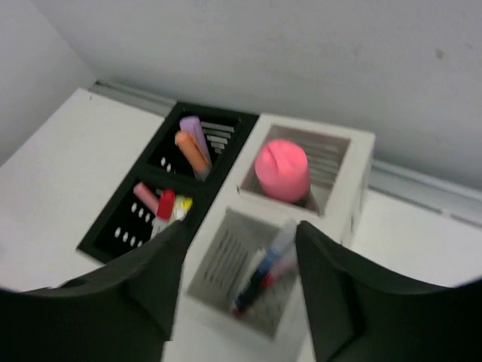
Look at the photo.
Which way in the image, up or down, should the robot move the lilac marker at (191,127) to put it at the blurred pen at (264,274)?
(A) up (B) down
=> (B) down
Using the pink stick at (147,196) as the anchor, which vertical direction in the image is the blurred pen at (264,274)? Select up or down.
(A) up (B) down
=> (B) down
which way would the pink stick at (147,196) have to go, left or right, to be in the middle of the frame horizontally?
(A) right (B) left
=> (A) right
